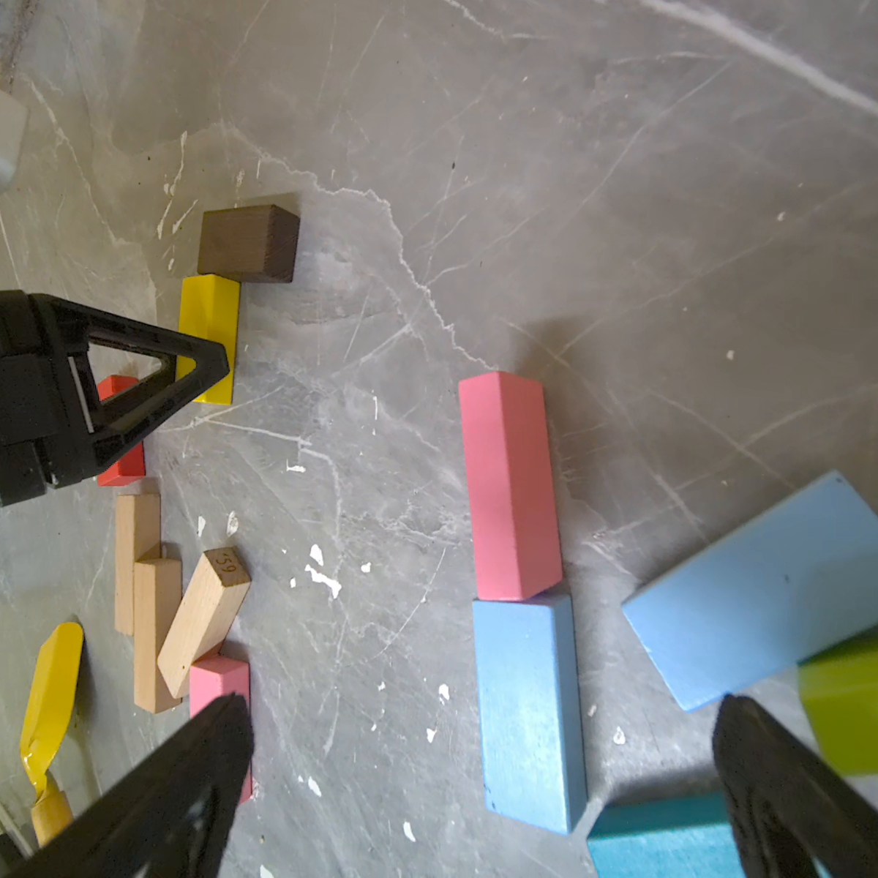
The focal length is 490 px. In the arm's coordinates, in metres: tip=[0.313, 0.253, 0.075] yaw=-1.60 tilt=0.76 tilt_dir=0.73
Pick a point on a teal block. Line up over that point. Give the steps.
Teal block: at (658, 840)
Spot straight below the gripper: (596, 631)
Error right in the picture ≈ 0.021 m
Error up in the picture ≈ -0.041 m
Picture right, in the arm's axes = (cos(yaw), sin(yaw)) = (cos(-1.60), sin(-1.60)) = (-0.029, -1.000)
Picture up, in the arm's axes = (-sin(yaw), cos(yaw)) = (1.000, -0.029)
Move = error right × picture right + error up × picture up = 0.021 × (-0.029, -1.000) + (-0.041) × (1.000, -0.029) = (-0.042, -0.020) m
Goal = tip + move = (0.313, 0.253) + (-0.042, -0.020) = (0.271, 0.233) m
Length of the move = √((-0.042)² + (-0.020)²) = 0.047 m
Lined up to begin with (within 0.02 m)? 0.047 ≥ 0.02, so no
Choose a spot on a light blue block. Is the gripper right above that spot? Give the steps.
Light blue block: at (527, 752)
Spot straight below the gripper: (596, 631)
Error right in the picture ≈ -0.016 m
Error up in the picture ≈ -0.031 m
Picture right, in the arm's axes = (cos(yaw), sin(yaw)) = (cos(-1.60), sin(-1.60)) = (-0.029, -1.000)
Picture up, in the arm's axes = (-sin(yaw), cos(yaw)) = (1.000, -0.029)
Move = error right × picture right + error up × picture up = -0.016 × (-0.029, -1.000) + (-0.031) × (1.000, -0.029) = (-0.031, 0.017) m
Goal = tip + move = (0.313, 0.253) + (-0.031, 0.017) = (0.282, 0.270) m
Length of the move = √((-0.031)² + 0.017²) = 0.035 m
Lined up (within 0.02 m)? 0.035 ≥ 0.02, so no
